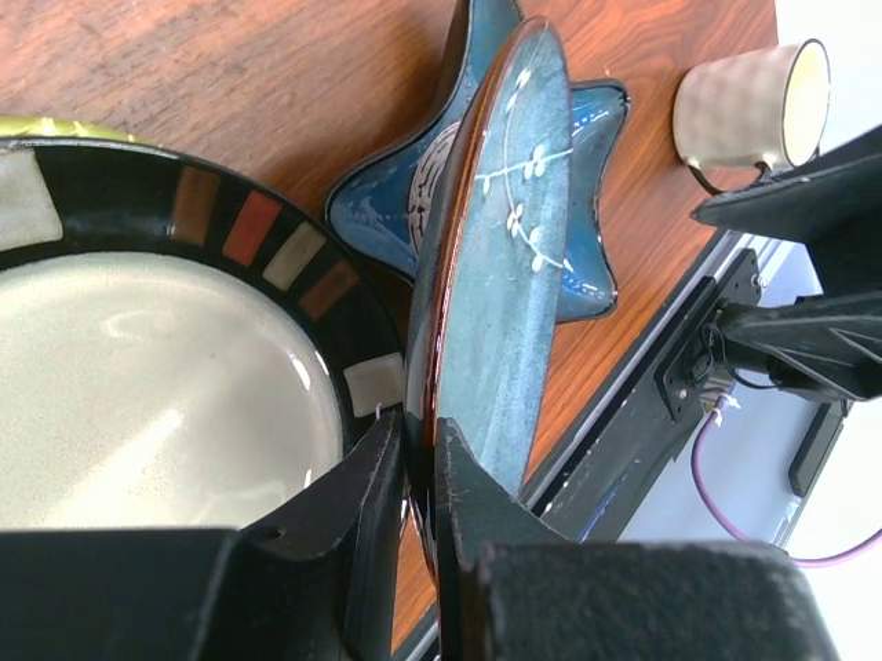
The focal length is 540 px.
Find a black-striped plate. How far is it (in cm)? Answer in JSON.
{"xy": [150, 371], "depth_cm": 18.3}
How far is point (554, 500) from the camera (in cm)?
42.3
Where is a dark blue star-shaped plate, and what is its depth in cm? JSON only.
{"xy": [379, 207], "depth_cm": 23.4}
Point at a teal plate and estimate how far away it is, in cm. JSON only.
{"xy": [517, 262], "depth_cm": 21.0}
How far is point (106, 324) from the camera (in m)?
0.171
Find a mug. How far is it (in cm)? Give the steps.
Pixel: (751, 103)
Opposite edges: (674, 137), (829, 98)
Span in the image = sqrt((829 - 674)^2 + (137 - 98)^2) = 160 px
True span ≈ 11.8 cm
Distance = focal length * true span / span in the image = 540 * 11.8 / 160 = 39.8 cm
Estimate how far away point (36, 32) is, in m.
0.178
